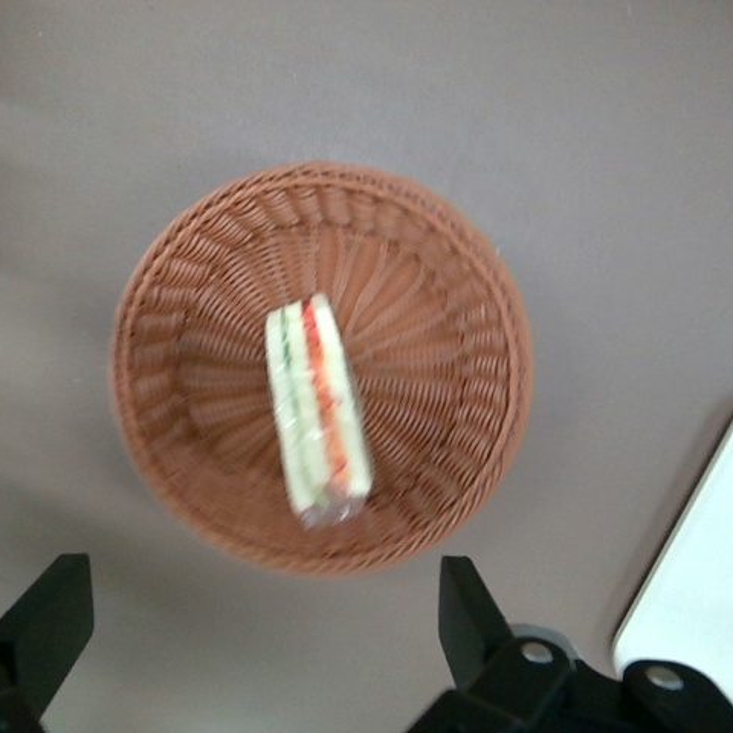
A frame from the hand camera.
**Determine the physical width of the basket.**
28.8 centimetres

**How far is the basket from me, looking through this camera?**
41.3 centimetres

